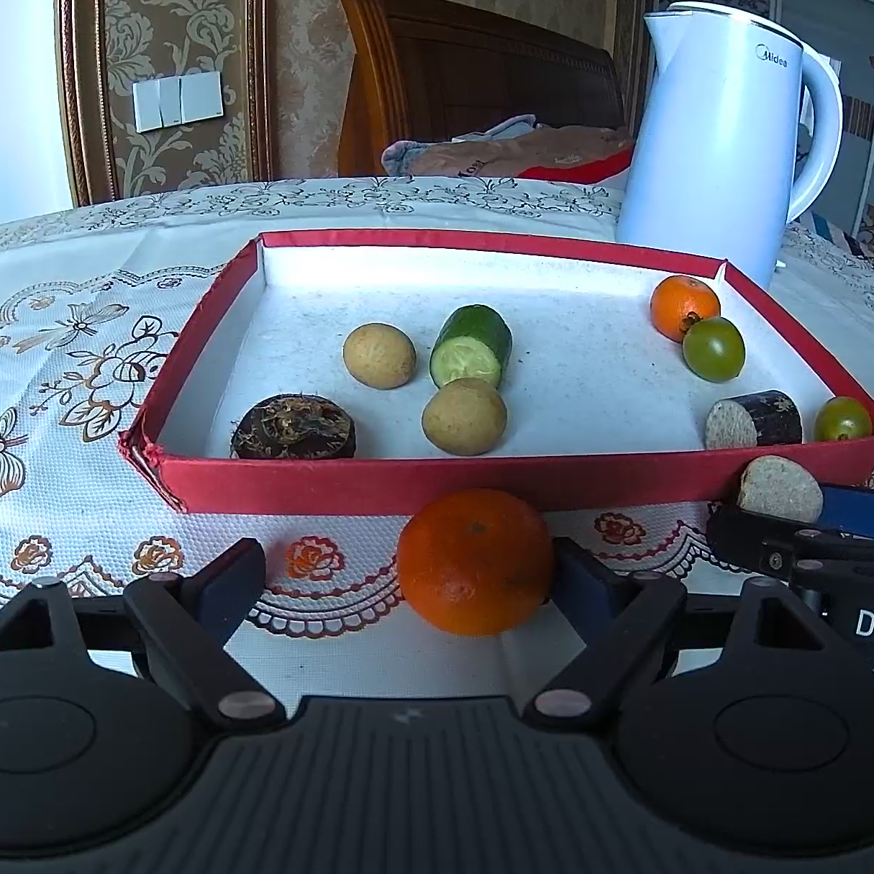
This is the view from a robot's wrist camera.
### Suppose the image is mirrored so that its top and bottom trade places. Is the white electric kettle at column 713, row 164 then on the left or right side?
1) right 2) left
1

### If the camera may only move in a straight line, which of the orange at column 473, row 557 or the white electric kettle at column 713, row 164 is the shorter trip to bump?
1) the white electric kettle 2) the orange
2

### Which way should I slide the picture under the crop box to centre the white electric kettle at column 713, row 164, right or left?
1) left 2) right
1

